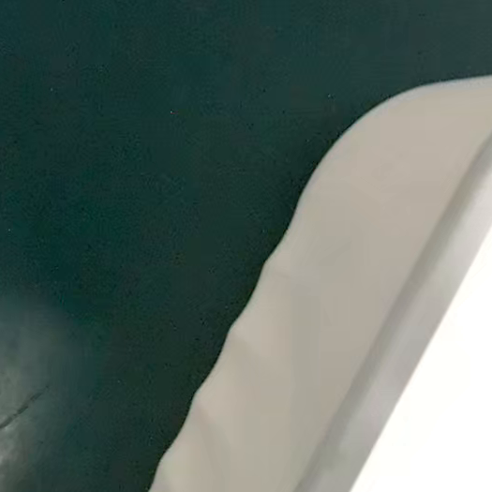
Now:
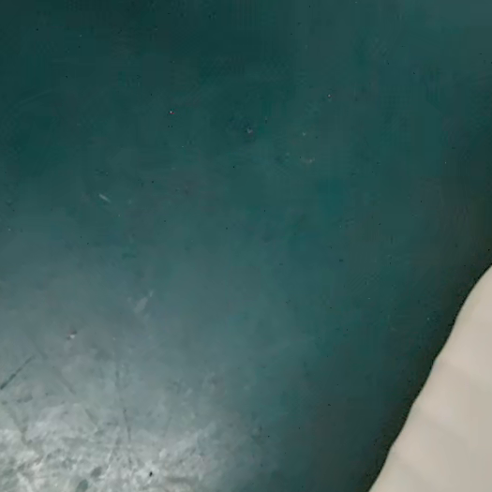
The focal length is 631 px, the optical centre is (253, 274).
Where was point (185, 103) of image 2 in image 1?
[265, 73]
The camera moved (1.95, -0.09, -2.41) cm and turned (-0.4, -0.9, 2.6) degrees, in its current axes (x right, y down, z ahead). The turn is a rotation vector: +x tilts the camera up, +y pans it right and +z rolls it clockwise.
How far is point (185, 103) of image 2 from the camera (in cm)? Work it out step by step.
Same point in image 1: (265, 73)
Lens distortion: small, but non-square pixels can throw off triangulation
Estimated depth ≈ 15.5 cm
